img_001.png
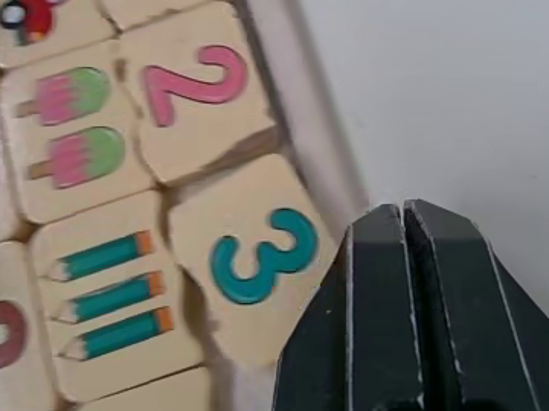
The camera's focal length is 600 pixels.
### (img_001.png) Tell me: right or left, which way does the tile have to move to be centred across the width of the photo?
right

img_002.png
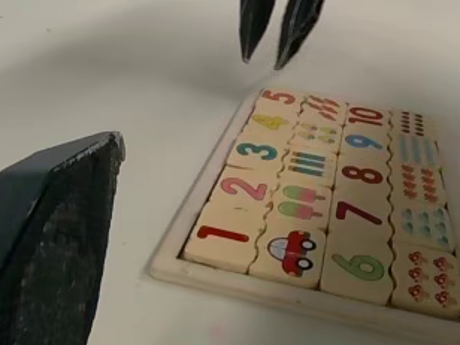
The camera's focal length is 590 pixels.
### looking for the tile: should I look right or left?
right

